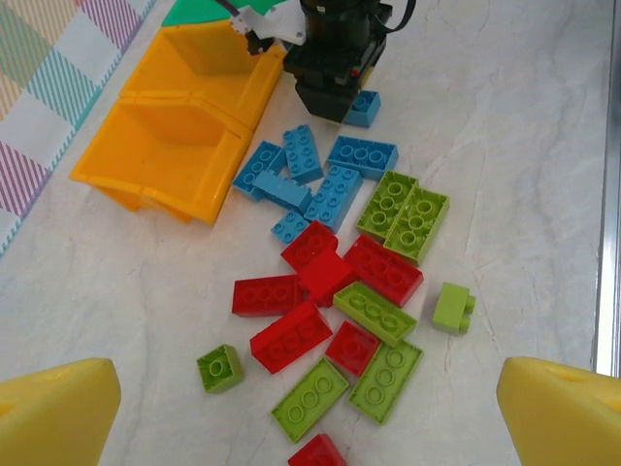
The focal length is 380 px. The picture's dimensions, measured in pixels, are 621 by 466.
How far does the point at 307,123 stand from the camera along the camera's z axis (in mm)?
422

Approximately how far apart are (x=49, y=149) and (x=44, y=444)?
69.0 centimetres

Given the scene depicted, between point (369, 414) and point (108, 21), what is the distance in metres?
0.768

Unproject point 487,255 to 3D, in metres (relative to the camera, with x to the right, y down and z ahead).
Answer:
(0.152, 0.018, 0.316)

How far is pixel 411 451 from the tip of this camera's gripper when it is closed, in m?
0.235

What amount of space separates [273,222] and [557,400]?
13.60 inches

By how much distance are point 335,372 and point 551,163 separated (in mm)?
259

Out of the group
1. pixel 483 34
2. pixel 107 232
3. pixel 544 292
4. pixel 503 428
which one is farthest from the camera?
pixel 107 232

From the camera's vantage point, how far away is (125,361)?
39.7 centimetres

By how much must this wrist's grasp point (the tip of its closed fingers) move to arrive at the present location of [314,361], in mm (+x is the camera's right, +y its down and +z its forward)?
(8, 75, 236)

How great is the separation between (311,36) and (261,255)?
21.0 cm

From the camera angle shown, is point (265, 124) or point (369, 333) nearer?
point (369, 333)

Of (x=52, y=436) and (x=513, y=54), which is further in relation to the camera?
(x=513, y=54)

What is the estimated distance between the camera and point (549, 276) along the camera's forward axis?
0.961 ft

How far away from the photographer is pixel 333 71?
32.4 centimetres

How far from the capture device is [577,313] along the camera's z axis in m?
0.277

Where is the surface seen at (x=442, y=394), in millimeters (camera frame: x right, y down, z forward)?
(104, 121, 285)

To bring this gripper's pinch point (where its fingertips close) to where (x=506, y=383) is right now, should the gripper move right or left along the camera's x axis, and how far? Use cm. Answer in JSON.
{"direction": "right", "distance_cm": 4.7}

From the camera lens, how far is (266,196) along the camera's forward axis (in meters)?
0.416

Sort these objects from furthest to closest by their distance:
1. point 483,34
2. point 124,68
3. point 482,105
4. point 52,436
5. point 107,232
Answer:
point 124,68 > point 107,232 > point 483,34 > point 482,105 > point 52,436

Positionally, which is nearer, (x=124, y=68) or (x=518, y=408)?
(x=518, y=408)

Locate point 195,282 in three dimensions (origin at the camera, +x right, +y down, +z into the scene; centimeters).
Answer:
(-11.8, 5.1, 40.9)

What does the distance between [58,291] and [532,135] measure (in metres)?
0.561

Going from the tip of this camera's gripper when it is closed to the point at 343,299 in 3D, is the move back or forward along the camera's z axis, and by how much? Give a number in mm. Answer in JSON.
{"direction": "forward", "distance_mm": 231}

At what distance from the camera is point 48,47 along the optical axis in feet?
1.971

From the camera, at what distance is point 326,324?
12.59 inches

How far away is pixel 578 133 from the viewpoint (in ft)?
1.089
